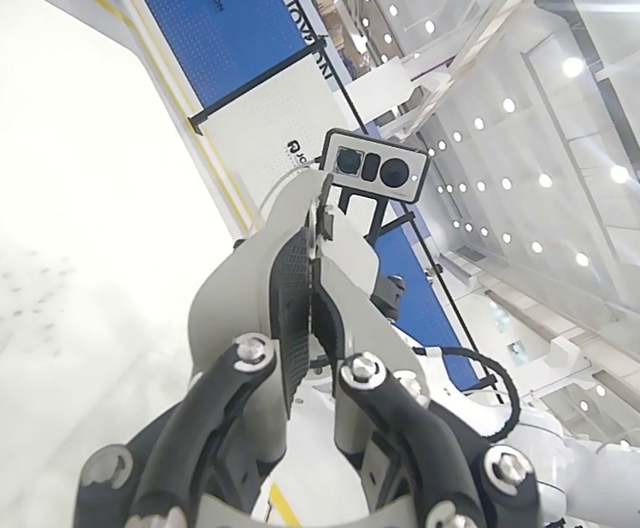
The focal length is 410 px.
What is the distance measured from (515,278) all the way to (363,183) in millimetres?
7380

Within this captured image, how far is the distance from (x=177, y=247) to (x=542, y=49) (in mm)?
5809

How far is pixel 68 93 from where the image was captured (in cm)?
39.2

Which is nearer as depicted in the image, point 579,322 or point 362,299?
point 362,299

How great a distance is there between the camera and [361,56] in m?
6.463

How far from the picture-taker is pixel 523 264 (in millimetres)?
6881

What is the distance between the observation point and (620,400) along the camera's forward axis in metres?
5.286

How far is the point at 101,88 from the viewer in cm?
45.8

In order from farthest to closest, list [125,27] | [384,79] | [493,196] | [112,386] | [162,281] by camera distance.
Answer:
[493,196] → [384,79] → [125,27] → [162,281] → [112,386]

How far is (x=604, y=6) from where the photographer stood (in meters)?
3.935

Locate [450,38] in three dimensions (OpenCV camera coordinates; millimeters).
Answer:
(1821, -3146, 5639)

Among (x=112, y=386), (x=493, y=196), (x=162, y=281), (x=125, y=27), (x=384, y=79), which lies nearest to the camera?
(x=112, y=386)

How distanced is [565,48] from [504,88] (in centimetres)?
110.6

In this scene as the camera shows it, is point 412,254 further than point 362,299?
Yes

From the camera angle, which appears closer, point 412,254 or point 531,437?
point 531,437

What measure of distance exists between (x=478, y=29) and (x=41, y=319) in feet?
19.799

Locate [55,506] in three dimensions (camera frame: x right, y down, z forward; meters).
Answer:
(-0.142, 0.131, 0.210)

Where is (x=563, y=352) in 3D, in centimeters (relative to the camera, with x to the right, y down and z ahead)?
(352.2, 127.9, 583.7)

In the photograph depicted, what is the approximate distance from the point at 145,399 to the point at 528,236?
23.583ft

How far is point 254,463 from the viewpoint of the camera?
9.2 centimetres

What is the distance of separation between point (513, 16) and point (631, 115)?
74.78 inches

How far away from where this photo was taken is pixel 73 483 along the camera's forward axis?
225mm

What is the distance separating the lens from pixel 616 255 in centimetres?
517.2
